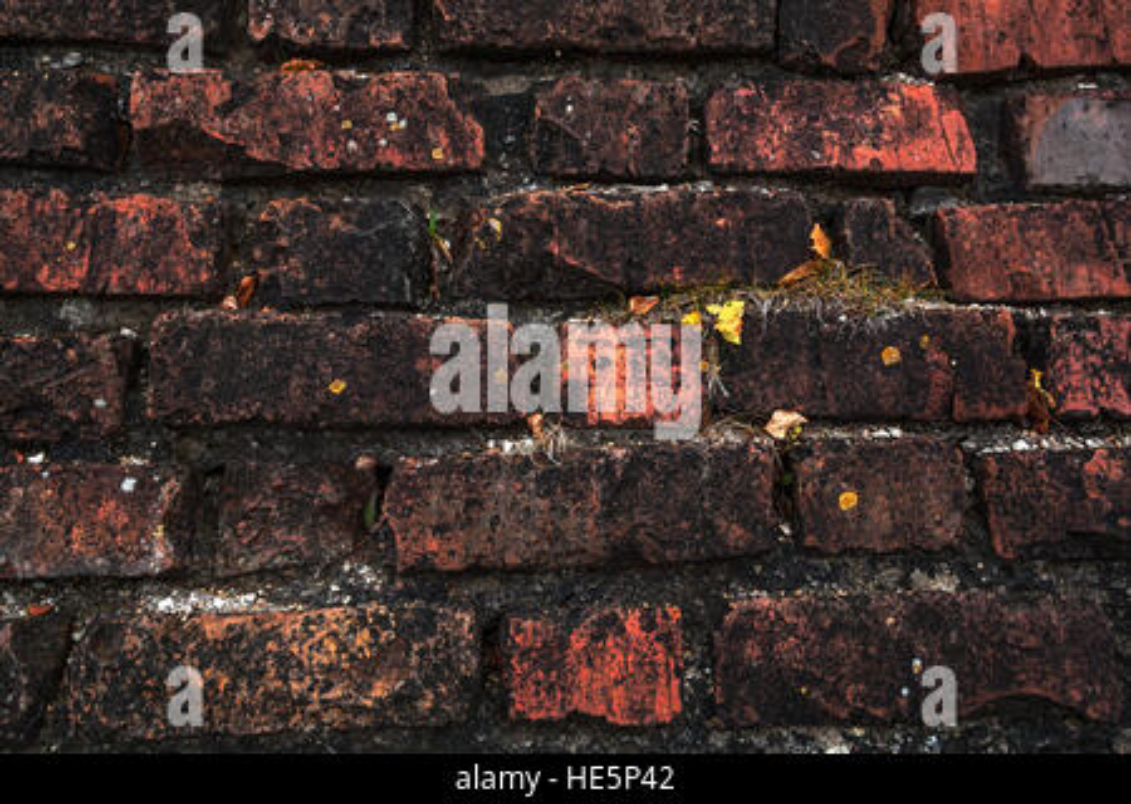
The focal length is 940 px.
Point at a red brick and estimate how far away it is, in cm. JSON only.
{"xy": [275, 672], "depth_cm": 56.6}
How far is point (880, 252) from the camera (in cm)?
62.7
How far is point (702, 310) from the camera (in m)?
0.611
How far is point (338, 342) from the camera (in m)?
0.597
